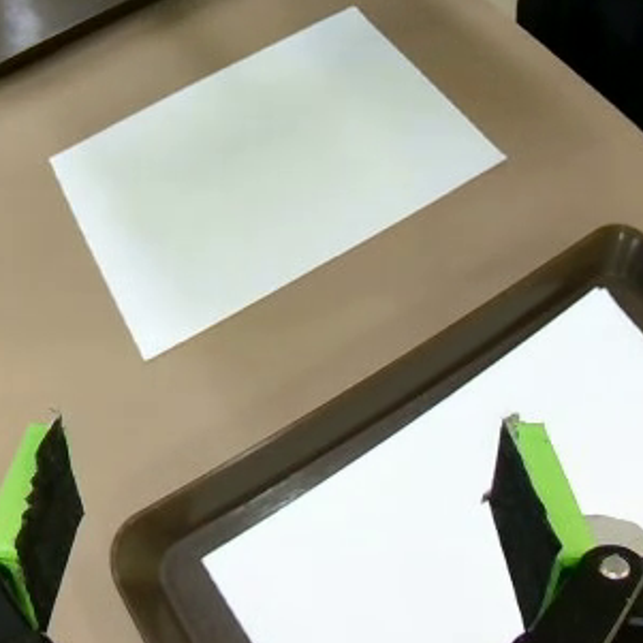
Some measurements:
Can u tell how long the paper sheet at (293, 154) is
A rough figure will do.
It's about 291 mm long.
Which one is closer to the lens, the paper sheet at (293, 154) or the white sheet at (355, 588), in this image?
The white sheet, I think.
